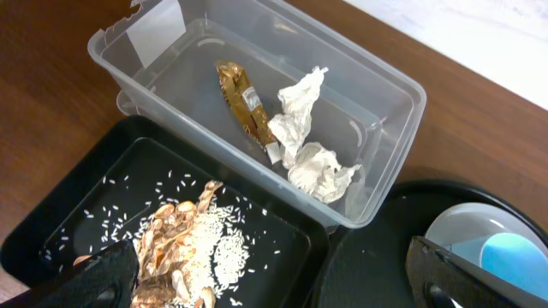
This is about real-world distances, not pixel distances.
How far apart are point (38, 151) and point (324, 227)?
13.58 inches

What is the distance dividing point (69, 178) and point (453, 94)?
1.799ft

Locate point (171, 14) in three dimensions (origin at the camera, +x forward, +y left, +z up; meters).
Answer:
(0.339, 0.126, 0.172)

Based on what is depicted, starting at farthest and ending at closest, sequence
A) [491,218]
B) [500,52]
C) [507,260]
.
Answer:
1. [500,52]
2. [491,218]
3. [507,260]

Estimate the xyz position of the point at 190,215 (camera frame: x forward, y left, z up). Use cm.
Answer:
(31.5, 9.5, -6.9)

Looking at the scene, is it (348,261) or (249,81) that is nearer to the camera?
(348,261)

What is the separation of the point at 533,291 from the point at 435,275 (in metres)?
0.298

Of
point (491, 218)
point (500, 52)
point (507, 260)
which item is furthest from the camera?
point (500, 52)

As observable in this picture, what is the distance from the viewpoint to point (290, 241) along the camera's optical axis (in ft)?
1.070

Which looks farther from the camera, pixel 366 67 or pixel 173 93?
pixel 173 93

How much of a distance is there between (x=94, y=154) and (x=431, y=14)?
0.523 m

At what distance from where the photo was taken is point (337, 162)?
37.0 cm

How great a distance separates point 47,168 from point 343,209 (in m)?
0.349

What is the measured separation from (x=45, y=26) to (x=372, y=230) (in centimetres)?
52.2

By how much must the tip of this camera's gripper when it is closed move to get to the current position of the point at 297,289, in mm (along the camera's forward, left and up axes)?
(208, -26, -114)

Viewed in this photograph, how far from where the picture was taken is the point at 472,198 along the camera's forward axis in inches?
14.60

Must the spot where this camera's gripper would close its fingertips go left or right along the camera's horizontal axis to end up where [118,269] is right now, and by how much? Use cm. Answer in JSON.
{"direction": "left", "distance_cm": 4.6}

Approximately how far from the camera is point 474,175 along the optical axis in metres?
0.402

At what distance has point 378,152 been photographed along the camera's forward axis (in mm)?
356

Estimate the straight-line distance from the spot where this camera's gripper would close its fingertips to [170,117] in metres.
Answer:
0.221

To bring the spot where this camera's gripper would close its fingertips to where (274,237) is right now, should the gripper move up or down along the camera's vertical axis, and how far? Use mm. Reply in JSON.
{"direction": "down", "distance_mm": 63}

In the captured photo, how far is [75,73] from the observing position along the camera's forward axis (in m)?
0.367

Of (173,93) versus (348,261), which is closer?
(348,261)

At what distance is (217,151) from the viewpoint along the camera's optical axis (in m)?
0.286

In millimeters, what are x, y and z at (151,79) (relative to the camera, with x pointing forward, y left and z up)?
(369, 164, 99)

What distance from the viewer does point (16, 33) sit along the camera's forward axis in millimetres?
376

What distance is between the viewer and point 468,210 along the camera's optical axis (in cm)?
35.6
